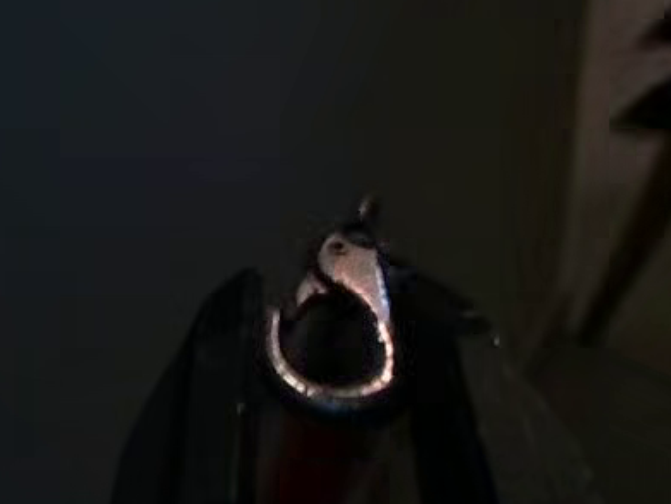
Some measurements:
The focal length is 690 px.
**Question:** Find the depth of the silver clasp at (335, 324).
[A] 20cm
[B] 37cm
[C] 11cm
[D] 6cm
**Answer:** C

**Question:** what's the real distance point (373, 359) to the silver clasp at (335, 324)
Roughly is fine.
**Answer:** 1cm

**Question:** Which has the lower depth value, point (203, 410) or point (325, 321)?
[A] point (325, 321)
[B] point (203, 410)
**Answer:** B

